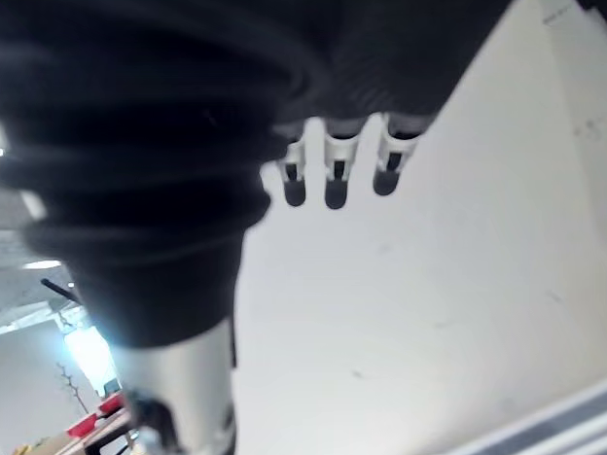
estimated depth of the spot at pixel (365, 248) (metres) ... 0.632
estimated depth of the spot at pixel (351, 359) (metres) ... 0.638
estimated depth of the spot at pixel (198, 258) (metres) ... 0.063
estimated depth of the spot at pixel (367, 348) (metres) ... 0.628
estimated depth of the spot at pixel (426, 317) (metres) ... 0.596
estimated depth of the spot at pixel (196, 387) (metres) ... 0.072
